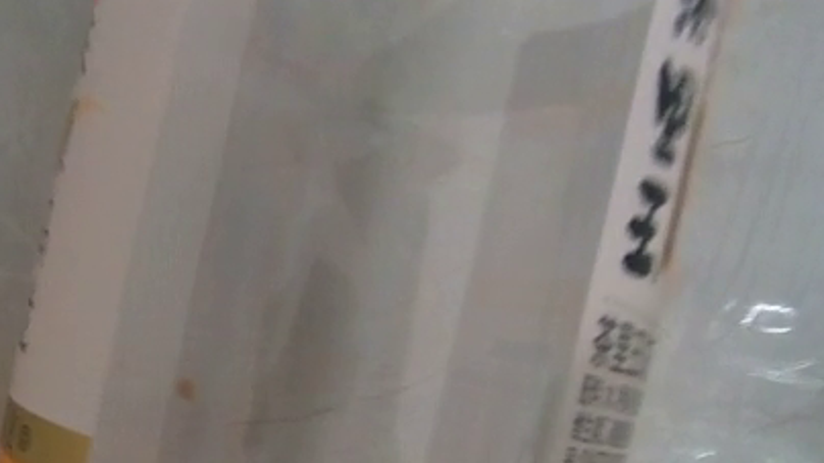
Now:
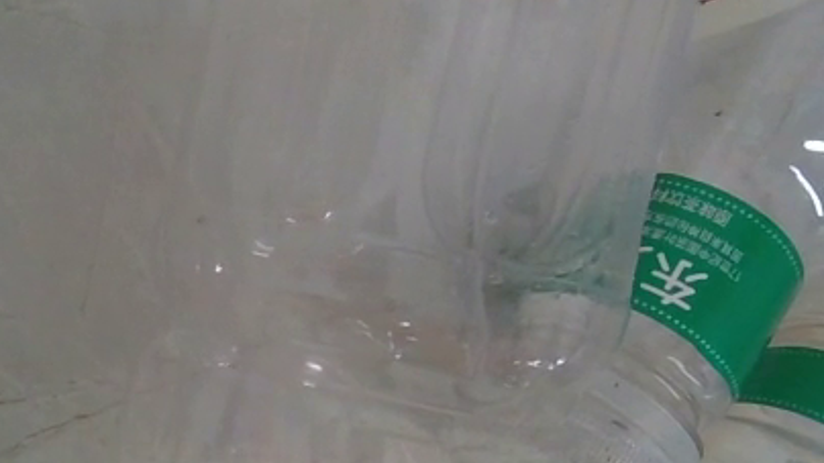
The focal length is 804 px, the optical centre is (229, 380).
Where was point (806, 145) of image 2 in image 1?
out of view
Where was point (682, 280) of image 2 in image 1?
out of view
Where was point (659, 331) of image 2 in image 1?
out of view
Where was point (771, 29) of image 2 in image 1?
out of view
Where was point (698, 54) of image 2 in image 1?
out of view
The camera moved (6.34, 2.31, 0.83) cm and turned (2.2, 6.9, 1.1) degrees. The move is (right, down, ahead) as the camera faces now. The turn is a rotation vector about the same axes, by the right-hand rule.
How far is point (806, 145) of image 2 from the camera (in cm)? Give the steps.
In image 1: out of view, so can't triangulate
Estimated depth ≈ 13.2 cm
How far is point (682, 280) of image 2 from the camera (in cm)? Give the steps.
In image 1: out of view, so can't triangulate
Estimated depth ≈ 13.0 cm
